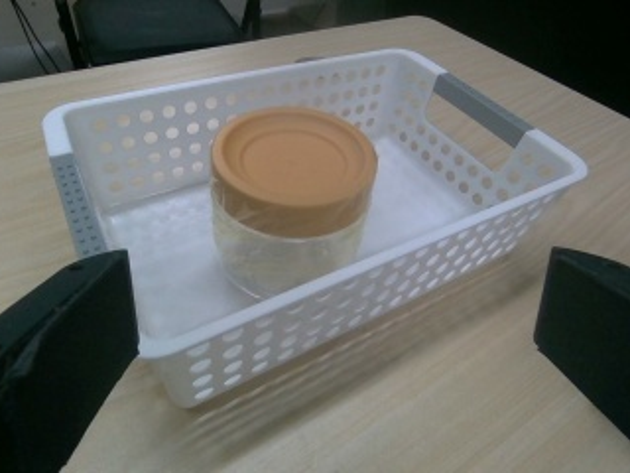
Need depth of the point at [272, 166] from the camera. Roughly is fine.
20 cm

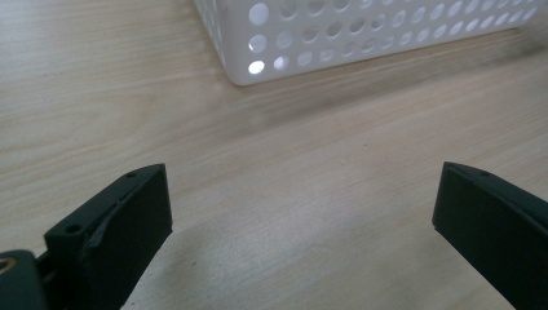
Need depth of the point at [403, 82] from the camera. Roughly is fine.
17 cm

